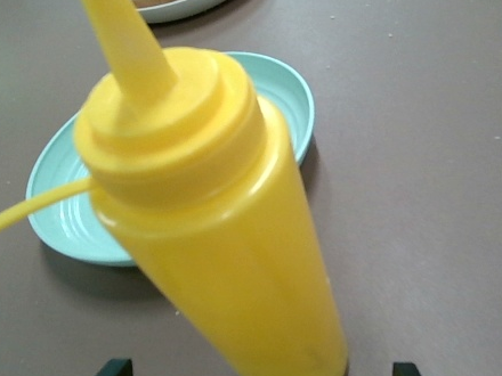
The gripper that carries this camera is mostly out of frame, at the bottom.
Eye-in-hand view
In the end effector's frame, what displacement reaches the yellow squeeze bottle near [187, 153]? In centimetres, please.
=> 1 to the left, 8 up, 8 back
